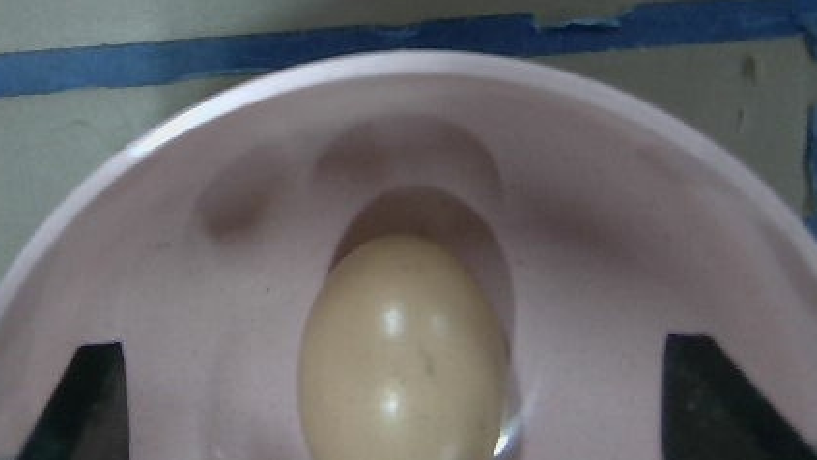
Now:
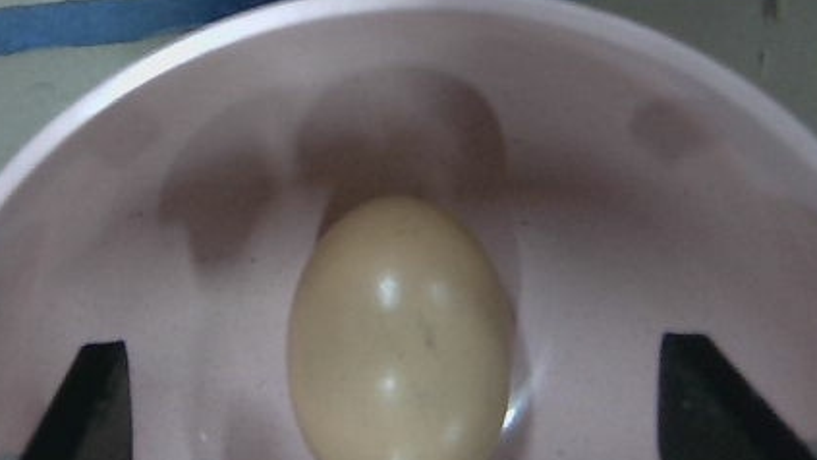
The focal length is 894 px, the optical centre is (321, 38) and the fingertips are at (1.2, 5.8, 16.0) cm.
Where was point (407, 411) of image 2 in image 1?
[407, 432]
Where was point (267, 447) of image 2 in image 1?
out of view
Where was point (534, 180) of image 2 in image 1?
[530, 222]
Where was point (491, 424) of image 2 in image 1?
[485, 449]
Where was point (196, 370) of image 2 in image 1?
[212, 391]
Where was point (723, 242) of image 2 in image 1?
[700, 284]
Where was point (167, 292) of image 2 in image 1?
[188, 318]
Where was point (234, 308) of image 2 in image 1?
[249, 334]
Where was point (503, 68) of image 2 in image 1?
[503, 121]
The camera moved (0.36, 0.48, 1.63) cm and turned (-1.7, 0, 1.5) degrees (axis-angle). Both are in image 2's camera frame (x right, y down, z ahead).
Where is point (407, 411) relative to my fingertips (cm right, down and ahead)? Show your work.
Same point in image 1: (407, 432)
Lens distortion: small, but the parallax is too slight for a reliable depth
Depth by eye ≈ 15.7 cm
Right of the camera = (x − centre x) × depth / focal length = (407 − 321) × 15.7 / 894 = 1.5 cm
Down from the camera = (y − centre y) × depth / focal length = (411 − 38) × 15.7 / 894 = 6.6 cm
From the fingertips = (right, down, depth) − fingertips = (1.5, 6.6, 15.7) − (1.2, 5.8, 16.0) = (0.3, 0.8, -0.3) cm
If I closed now, would that point be between the fingertips? yes
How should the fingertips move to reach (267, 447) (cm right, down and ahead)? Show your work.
Same point in image 1: out of view, so can't triangulate
Depth by eye ≈ 19.2 cm
Right of the camera = (x − centre x) × depth / focal length = (267 − 321) × 19.2 / 894 = -1.2 cm
Down from the camera = (y − centre y) × depth / focal length = (447 − 38) × 19.2 / 894 = 8.8 cm
From the fingertips = (right, down, depth) − fingertips = (-1.2, 8.8, 19.2) − (1.2, 5.8, 16.0) = (-2.4, 3.0, 3.2) cm
If I closed now, would that point be between the fingertips? no
